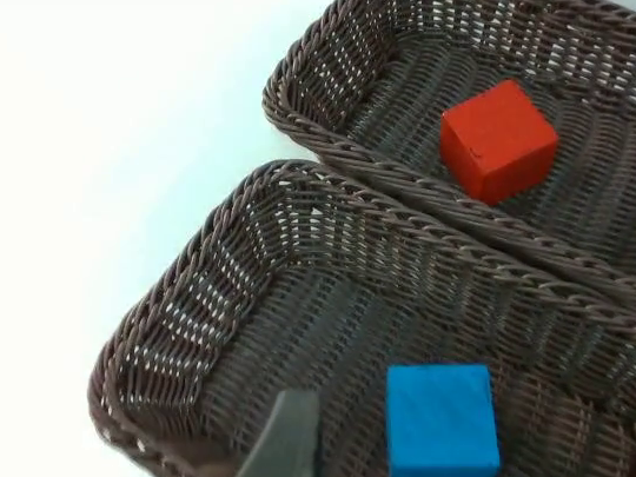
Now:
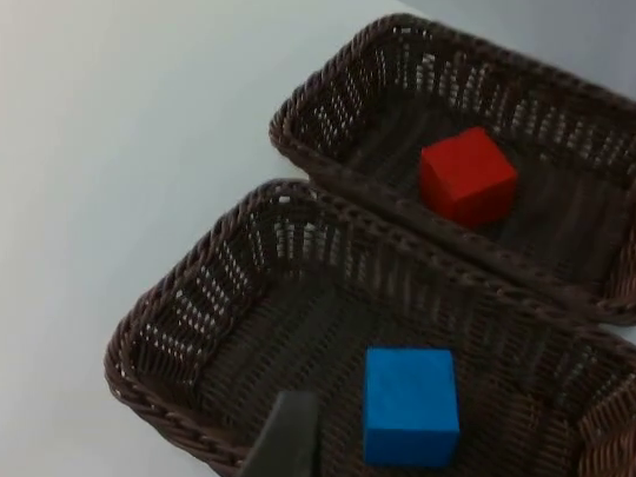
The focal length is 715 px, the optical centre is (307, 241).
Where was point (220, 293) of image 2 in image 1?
[218, 297]
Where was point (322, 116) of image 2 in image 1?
[324, 74]
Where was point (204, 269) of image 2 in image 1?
[197, 274]
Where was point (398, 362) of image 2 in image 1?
[425, 381]
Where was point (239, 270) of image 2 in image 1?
[238, 268]
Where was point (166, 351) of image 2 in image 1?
[160, 372]
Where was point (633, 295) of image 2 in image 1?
out of view
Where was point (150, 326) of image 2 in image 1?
[138, 348]
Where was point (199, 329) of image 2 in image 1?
[196, 340]
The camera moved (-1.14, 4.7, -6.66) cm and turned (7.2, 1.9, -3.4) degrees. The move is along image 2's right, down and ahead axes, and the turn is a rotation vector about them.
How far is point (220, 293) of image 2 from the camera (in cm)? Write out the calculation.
In image 1: (218, 297)
Lens distortion: small
With the camera's turn undone = (218, 297) rotated by (-7.2, -1.9, 3.4) degrees = (186, 383)
Disparity in y = 383 - 293 = 90 px
Pixels from centre = 383 - 241 = 142 px
Depth = (focal length × move down - pixels from centre × move ahead) / disparity = (715 × 4.7 - 142 × (-6.66)) / 90 = (3360.5 - (-945.72)) / 90 = 4306.22 / 90 = 47.8 cm
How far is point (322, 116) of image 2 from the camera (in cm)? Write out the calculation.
In image 1: (324, 74)
Lens distortion: small
With the camera's turn undone = (324, 74) rotated by (-7.2, -1.9, 3.4) degrees = (307, 167)
Disparity in y = 167 - 116 = 51 px
Pixels from centre = 167 - 241 = -74 px
Depth = (focal length × move down - pixels from centre × move ahead) / disparity = (715 × 4.7 - (-74) × (-6.66)) / 51 = (3360.5 - 492.84) / 51 = 2867.66 / 51 = 56.2 cm
